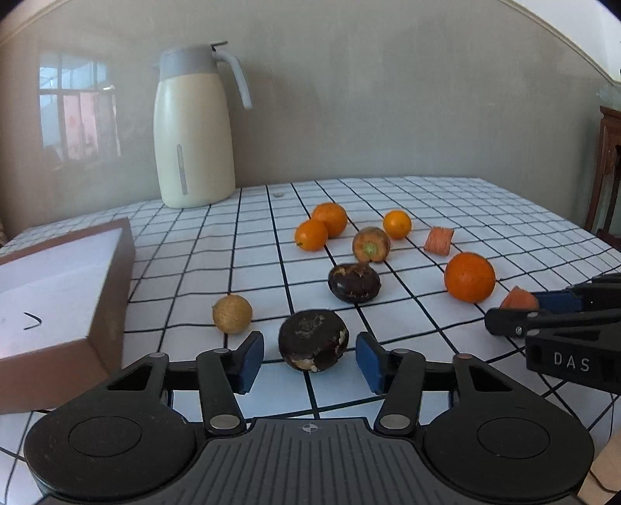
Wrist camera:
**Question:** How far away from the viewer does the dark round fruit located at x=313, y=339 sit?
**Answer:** 151 millimeters.

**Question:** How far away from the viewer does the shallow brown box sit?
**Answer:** 238 millimeters.

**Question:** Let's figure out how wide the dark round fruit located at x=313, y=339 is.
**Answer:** 39 millimeters.

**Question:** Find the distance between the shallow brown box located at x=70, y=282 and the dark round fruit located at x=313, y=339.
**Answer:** 279 millimeters.

